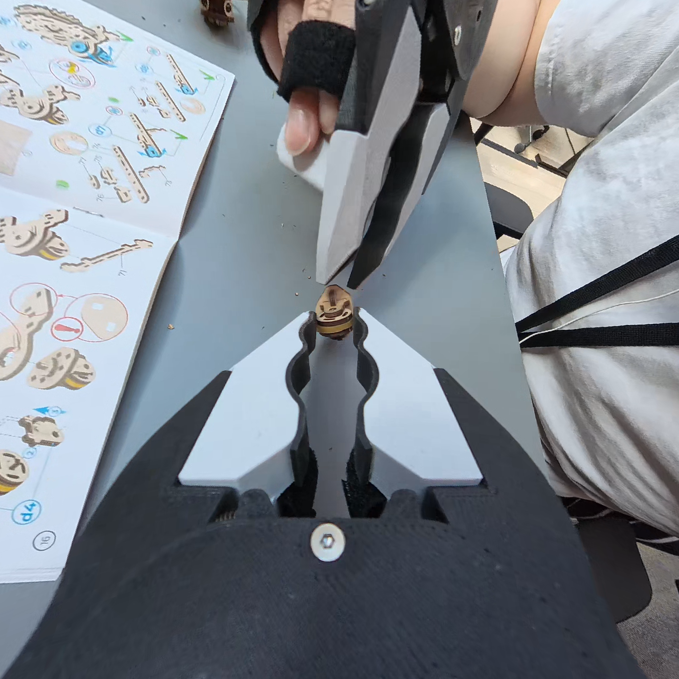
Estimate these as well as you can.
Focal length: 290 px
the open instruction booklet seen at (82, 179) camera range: 14.8 cm
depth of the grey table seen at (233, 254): 17.4 cm
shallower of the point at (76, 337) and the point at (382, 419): The point at (382, 419)
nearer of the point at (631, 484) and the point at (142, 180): The point at (142, 180)
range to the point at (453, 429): 7.5 cm
